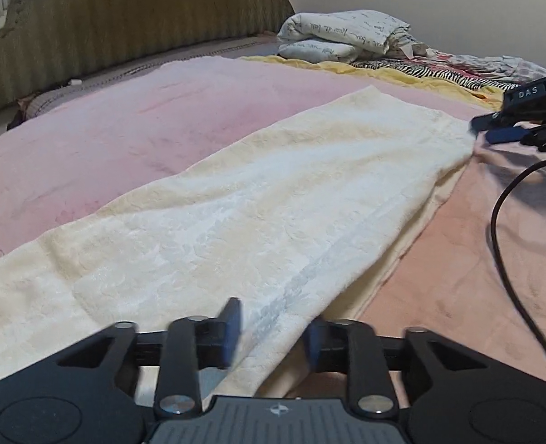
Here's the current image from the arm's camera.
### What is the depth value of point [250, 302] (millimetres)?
170 mm, roughly.

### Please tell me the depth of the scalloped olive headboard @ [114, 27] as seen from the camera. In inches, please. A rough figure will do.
Looks like 47 in.

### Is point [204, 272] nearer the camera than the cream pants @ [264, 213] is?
yep

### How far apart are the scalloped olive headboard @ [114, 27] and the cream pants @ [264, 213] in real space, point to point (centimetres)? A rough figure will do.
About 145 cm.

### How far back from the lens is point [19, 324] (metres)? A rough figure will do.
Close to 0.15 m.

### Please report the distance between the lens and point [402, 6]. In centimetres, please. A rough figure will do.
153 cm from the camera.

